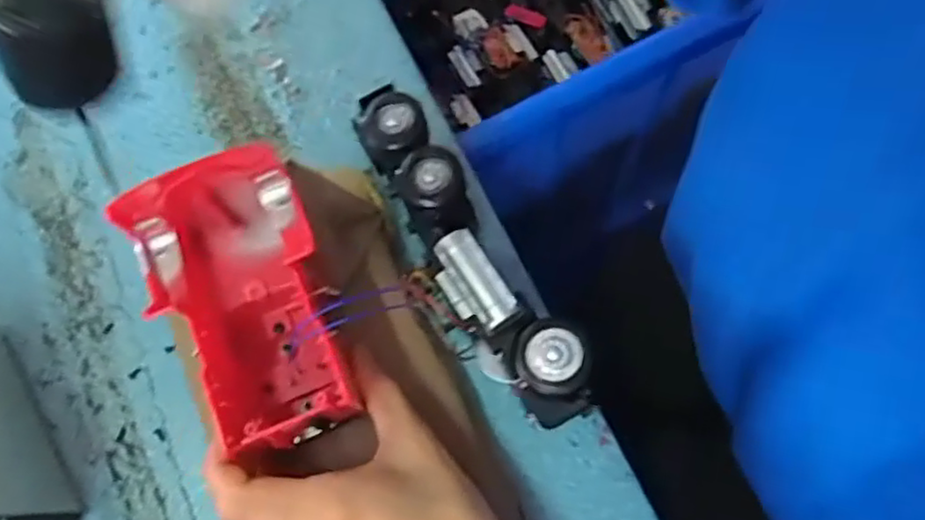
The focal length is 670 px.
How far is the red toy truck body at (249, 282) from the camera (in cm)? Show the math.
Edges: (186, 163), (295, 445)
Real size ≈ 13.6 cm
Size in pixels = √((295 − 186)² + (445 − 163)²) = 302 px
Distance = focal length × real size / size in pixels = 670 × 13.6 / 302 = 30.2 cm
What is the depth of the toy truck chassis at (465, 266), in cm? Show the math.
Edges: (359, 100), (583, 414)
Real size ≈ 19.0 cm
Size in pixels = √((583 − 359)² + (414 − 100)²) = 386 px
Distance = focal length × real size / size in pixels = 670 × 19.0 / 386 = 33.0 cm
